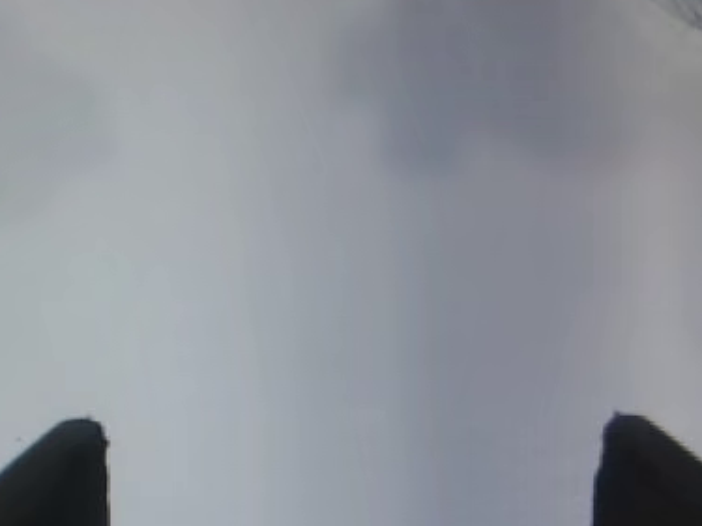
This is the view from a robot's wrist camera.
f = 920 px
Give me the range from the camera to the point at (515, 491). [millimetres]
The depth is 290 millimeters.
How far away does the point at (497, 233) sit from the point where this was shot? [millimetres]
286 millimeters from the camera.
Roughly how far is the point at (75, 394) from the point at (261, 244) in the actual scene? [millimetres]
Around 70 millimeters, point to point.
